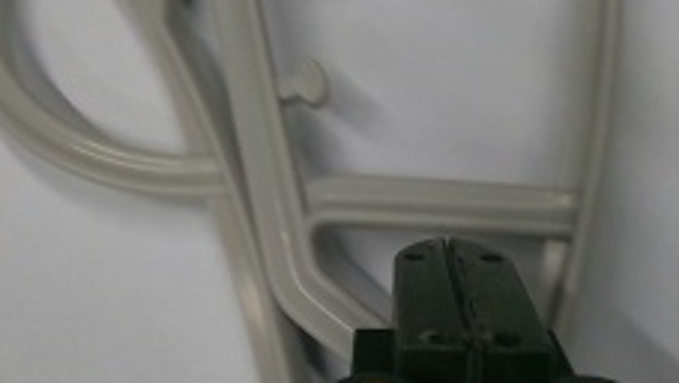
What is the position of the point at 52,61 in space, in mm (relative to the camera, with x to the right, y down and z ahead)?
(-71, -32, 168)

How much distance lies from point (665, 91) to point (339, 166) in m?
0.070

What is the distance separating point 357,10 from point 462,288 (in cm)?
9.0

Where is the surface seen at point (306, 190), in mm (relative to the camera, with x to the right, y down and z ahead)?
(-6, 0, 130)

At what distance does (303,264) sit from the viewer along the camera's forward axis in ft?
0.414

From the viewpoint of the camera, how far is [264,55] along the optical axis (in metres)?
0.144

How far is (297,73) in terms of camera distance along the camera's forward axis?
0.452 ft

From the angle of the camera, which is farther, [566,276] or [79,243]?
[79,243]

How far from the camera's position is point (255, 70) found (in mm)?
143

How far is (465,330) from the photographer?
0.075 metres

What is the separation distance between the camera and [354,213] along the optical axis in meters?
0.127

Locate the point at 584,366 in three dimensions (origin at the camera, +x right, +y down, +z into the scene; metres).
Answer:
(0.046, 0.033, 0.117)

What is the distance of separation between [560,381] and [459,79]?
8.7 centimetres

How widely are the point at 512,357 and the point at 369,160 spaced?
0.076 m

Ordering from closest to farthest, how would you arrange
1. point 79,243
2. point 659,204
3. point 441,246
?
point 441,246 → point 659,204 → point 79,243

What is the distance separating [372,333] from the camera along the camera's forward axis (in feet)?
0.277

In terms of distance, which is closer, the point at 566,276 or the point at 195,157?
the point at 566,276

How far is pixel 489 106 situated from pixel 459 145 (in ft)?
0.036

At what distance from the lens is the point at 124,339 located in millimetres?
137

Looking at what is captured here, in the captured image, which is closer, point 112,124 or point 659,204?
point 659,204

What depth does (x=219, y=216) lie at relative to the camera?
13.7 centimetres

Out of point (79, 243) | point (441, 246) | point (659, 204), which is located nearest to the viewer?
point (441, 246)
